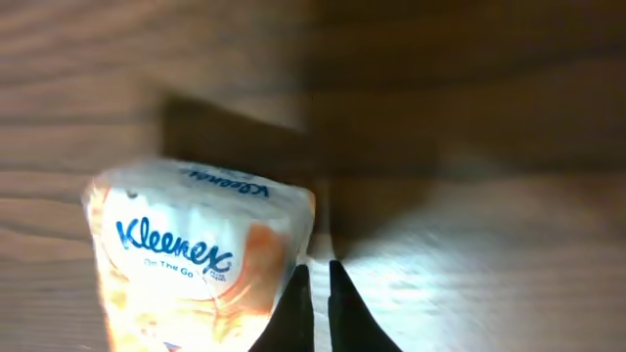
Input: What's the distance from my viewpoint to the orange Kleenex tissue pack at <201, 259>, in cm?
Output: 8.1
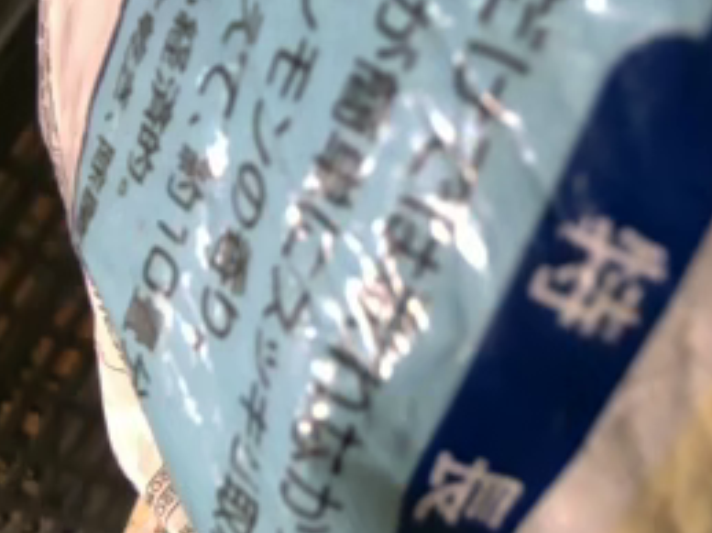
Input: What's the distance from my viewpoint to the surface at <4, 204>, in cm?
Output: 50.7
